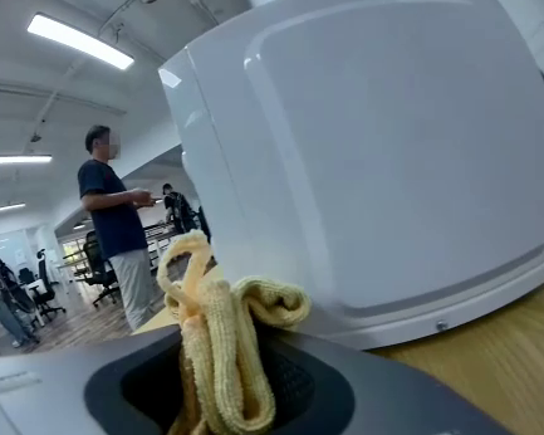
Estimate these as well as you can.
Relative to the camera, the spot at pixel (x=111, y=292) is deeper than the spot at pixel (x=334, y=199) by 218 centimetres.
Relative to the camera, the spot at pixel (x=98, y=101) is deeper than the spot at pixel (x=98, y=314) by 39 centimetres.
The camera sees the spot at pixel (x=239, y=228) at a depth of 12 centimetres.
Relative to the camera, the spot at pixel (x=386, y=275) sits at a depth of 10 centimetres.
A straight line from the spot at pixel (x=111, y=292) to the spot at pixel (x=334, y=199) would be 366 centimetres long.
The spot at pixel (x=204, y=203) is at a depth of 12 centimetres.
